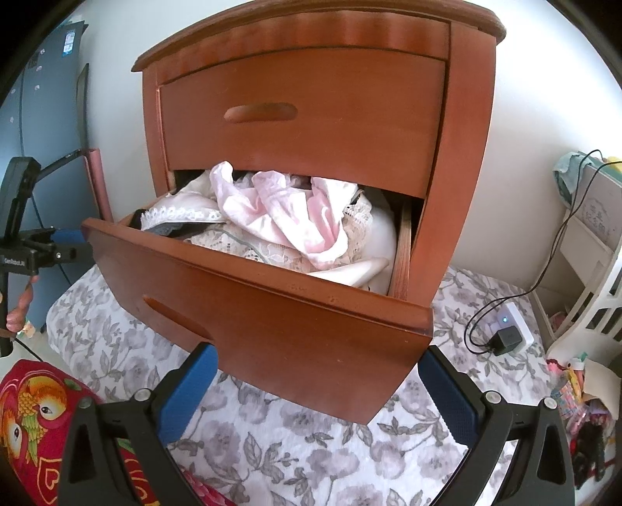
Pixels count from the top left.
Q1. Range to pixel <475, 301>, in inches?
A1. 20.0 inches

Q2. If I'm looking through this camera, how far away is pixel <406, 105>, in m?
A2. 0.167 metres

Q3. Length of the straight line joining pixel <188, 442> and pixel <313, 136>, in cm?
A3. 41.9 centimetres

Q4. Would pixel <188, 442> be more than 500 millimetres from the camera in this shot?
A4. no

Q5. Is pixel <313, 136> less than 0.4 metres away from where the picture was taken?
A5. yes

